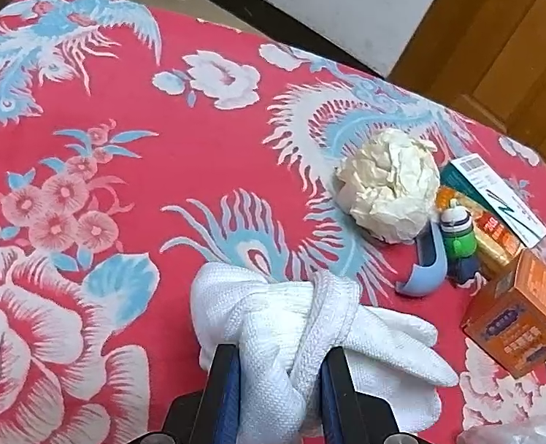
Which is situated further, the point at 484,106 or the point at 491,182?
the point at 484,106

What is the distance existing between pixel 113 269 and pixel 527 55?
63.26 inches

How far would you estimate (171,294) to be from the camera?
7.22 inches

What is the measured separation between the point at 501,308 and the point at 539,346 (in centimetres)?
3.1

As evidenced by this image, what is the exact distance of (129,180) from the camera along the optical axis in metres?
0.22

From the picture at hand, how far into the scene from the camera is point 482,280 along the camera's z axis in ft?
0.87

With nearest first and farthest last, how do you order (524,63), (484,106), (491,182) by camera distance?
(491,182)
(524,63)
(484,106)

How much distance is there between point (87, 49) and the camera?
0.28 metres

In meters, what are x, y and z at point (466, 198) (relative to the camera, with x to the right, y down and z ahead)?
(0.134, -0.017, 0.294)

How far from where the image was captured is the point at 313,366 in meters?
0.11

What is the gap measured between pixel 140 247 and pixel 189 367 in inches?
2.34

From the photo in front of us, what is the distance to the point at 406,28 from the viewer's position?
1372mm

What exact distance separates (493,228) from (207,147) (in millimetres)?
189

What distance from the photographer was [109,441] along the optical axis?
135 millimetres

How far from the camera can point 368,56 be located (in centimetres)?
150.5

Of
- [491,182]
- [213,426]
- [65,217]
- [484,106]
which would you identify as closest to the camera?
[213,426]

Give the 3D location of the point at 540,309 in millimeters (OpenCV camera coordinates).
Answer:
(135, 43, 196)

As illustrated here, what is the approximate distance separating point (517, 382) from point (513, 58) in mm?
1501

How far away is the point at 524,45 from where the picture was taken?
1.31 metres

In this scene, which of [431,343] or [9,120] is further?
[9,120]

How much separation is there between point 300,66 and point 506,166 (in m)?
0.22

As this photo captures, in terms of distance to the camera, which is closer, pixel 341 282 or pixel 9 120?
pixel 341 282

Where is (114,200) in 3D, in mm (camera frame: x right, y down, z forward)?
(-75, -11, 205)
